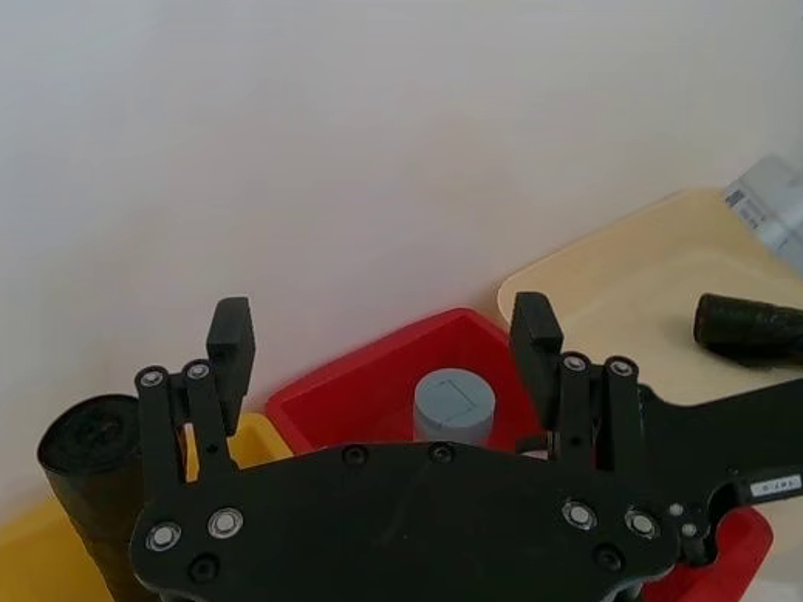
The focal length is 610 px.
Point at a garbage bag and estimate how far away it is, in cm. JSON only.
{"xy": [769, 331], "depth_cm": 47.4}
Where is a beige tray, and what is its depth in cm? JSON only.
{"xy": [615, 271], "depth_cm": 56.1}
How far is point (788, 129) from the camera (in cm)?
67.4
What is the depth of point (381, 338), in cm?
44.9
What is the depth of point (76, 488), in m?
0.239
